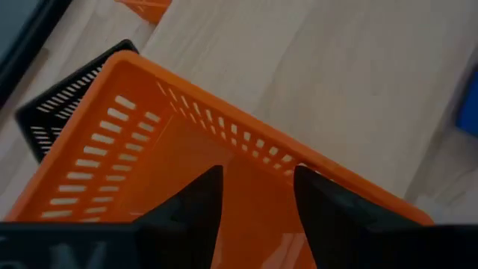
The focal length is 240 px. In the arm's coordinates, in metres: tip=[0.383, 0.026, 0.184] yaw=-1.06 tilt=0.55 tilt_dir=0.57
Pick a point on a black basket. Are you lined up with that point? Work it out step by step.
Black basket: at (43, 115)
Where the gripper would land: (259, 181)
Offset right in the picture ~ -0.254 m
Offset up in the picture ~ 0.082 m
Picture right, in the arm's axes = (cos(yaw), sin(yaw)) = (cos(-1.06), sin(-1.06)) = (0.489, -0.872)
Picture up, in the arm's axes = (-sin(yaw), cos(yaw)) = (0.872, 0.489)
Move = offset right * picture right + offset up * picture up = -0.254 * (0.489, -0.872) + 0.082 * (0.872, 0.489) = (-0.053, 0.262) m
Goal = tip + move = (0.383, 0.026) + (-0.053, 0.262) = (0.330, 0.288) m
Length of the move = sqrt((-0.053)**2 + 0.262**2) = 0.267 m
Lined up (within 0.02 m)? 0.267 >= 0.02, so no
